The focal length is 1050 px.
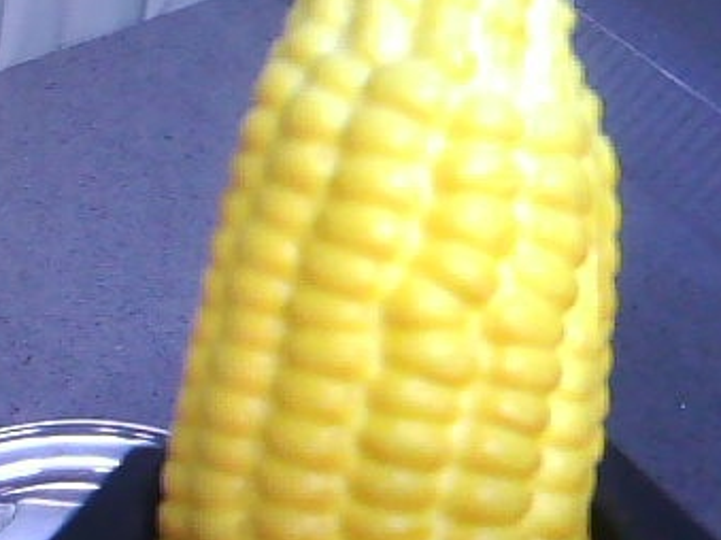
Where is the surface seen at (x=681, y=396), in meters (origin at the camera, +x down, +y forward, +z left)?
(0.086, 0.720, -0.219)

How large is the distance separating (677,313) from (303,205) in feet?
2.37

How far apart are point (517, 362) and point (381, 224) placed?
1.7cm

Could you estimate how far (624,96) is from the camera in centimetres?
93.1

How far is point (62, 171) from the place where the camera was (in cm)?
68.1

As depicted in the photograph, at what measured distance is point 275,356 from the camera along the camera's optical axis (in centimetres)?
8.9

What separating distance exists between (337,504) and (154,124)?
0.68m

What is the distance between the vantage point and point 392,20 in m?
0.09

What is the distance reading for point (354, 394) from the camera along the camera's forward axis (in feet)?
0.28

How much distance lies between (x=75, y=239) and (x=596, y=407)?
58.6 centimetres

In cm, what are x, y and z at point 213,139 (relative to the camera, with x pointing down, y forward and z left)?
(-9.4, 74.3, 10.4)

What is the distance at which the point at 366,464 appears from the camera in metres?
0.09

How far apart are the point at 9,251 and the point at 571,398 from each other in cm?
58.1

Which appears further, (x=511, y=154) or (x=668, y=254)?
(x=668, y=254)

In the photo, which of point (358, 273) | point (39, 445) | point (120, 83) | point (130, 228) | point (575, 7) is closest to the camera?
point (358, 273)

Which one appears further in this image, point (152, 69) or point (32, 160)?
point (152, 69)

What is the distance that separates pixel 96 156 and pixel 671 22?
61.8 centimetres

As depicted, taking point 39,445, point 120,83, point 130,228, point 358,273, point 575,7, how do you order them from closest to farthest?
1. point 358,273
2. point 39,445
3. point 130,228
4. point 120,83
5. point 575,7

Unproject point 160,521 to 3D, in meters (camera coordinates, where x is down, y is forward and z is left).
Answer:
(0.023, 0.098, 0.019)

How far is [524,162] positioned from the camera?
0.291ft

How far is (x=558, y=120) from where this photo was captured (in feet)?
0.30

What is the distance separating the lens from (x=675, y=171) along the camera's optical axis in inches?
34.67

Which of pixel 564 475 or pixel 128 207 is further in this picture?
pixel 128 207
